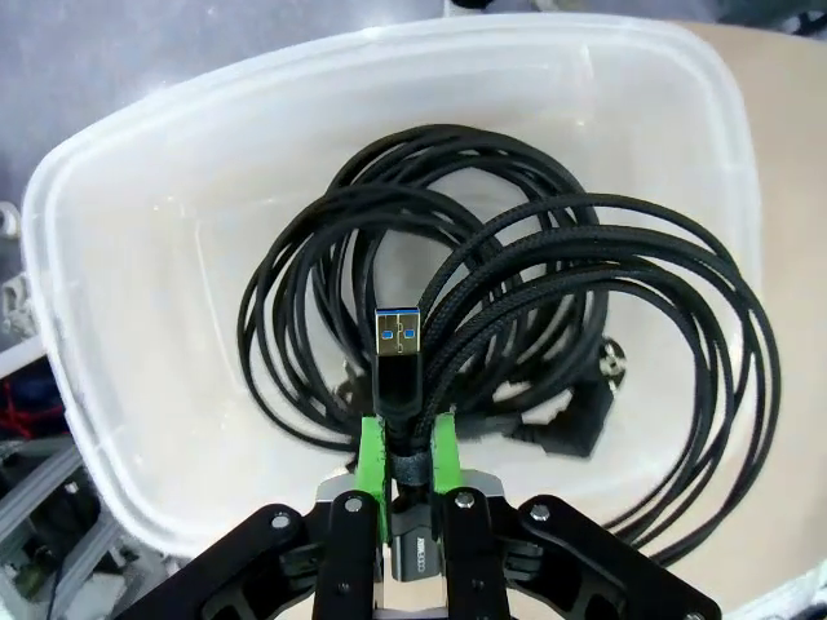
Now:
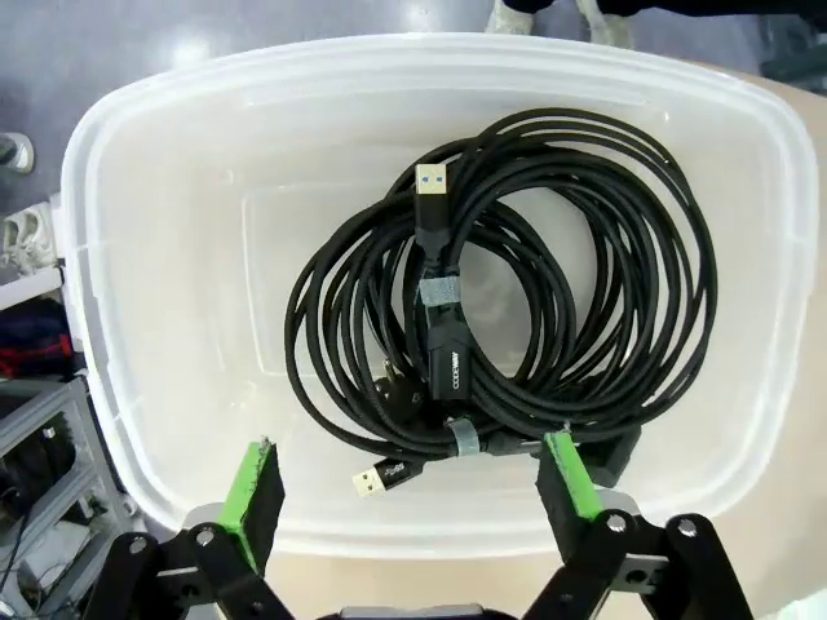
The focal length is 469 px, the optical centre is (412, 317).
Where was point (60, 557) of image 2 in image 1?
[99, 609]
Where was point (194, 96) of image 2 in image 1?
[124, 139]
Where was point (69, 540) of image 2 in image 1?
[106, 591]
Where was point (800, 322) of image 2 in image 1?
[753, 254]
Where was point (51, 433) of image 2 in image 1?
[73, 488]
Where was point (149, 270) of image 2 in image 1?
[116, 306]
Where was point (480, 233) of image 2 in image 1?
[414, 222]
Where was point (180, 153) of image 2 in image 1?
[129, 194]
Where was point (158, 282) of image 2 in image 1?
[127, 316]
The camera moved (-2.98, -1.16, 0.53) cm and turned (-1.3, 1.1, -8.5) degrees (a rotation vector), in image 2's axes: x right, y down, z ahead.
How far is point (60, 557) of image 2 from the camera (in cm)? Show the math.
Same point in image 1: (99, 609)
Lens distortion: too large to triangulate
Depth ≈ 110.2 cm
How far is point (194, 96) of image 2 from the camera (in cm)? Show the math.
Same point in image 1: (124, 139)
Lens distortion: too large to triangulate
Depth ≈ 16.1 cm
